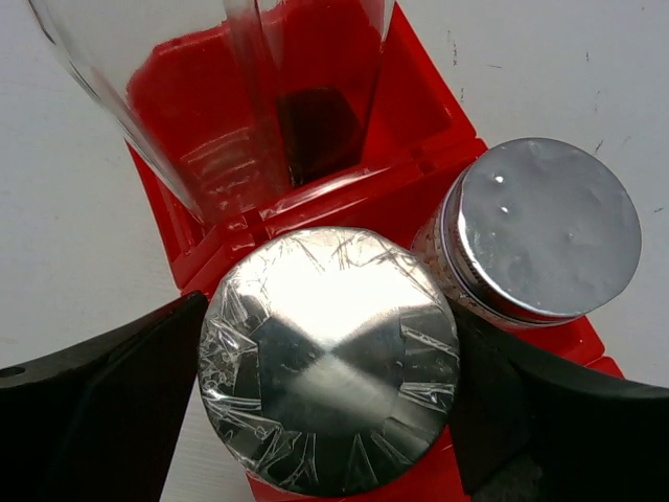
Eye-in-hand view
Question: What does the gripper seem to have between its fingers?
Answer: It has a round object with a shiny, silvery top between its fingers.

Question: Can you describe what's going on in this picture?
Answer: A camera looks down on red plastic containers sitting on a white surface. A clear container rests at the top, a round container with a silver top stands to the right, and a shiny silver-topped round object sits between two dark gripper fingers in front.

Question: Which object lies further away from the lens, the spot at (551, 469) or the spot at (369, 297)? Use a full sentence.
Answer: Of the spot at (551, 469) and the spot at (369, 297), the one sitting further away is the spot at (369, 297).

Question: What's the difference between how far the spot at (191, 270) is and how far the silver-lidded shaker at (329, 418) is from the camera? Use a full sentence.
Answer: Relative to the camera, the spot at (191, 270) is deeper than the silver-lidded shaker at (329, 418) by 12.2 centimetres.

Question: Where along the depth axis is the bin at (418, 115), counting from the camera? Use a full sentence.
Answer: The distance between the lens and the bin at (418, 115) is 24.1 centimetres.

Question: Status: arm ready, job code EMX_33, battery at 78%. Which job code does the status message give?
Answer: The job code is EMX_33.

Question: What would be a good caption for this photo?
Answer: A dark gripper with a shiny silver-topped object above red plastic containers on a white surface.

